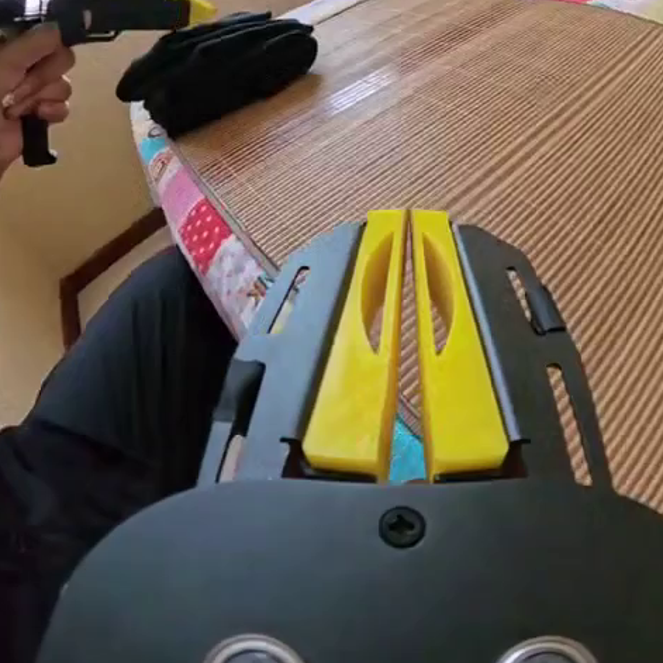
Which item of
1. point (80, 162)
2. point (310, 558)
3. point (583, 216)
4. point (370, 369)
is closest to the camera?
point (310, 558)

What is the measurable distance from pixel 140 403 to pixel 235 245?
18.0cm

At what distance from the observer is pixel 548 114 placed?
0.350m

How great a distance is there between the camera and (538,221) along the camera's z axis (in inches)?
11.63

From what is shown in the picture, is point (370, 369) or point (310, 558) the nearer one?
point (310, 558)

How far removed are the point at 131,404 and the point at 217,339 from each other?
4.51 inches

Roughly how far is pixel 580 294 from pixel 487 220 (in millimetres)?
105

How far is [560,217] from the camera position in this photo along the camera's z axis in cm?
29.0

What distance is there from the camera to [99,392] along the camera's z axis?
35.0cm

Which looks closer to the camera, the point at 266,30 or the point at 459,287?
the point at 459,287

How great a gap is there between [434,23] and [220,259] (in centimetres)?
56.8

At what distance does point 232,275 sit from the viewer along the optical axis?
14.86 inches

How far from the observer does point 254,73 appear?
514 mm

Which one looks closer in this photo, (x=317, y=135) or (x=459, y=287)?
(x=459, y=287)

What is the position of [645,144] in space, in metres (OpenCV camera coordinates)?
(0.325, -0.178, 0.289)

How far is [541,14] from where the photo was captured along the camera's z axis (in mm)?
459

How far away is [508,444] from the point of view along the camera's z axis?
64mm

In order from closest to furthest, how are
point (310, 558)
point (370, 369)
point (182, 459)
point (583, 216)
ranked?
point (310, 558), point (370, 369), point (583, 216), point (182, 459)

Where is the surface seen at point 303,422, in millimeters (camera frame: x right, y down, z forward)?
(-5, 17, 73)

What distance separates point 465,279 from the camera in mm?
89

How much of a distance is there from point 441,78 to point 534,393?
1.714 feet

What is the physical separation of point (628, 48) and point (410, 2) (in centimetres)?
47.8

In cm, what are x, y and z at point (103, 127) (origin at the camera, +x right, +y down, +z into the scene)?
(-78.4, -60.5, 108.4)
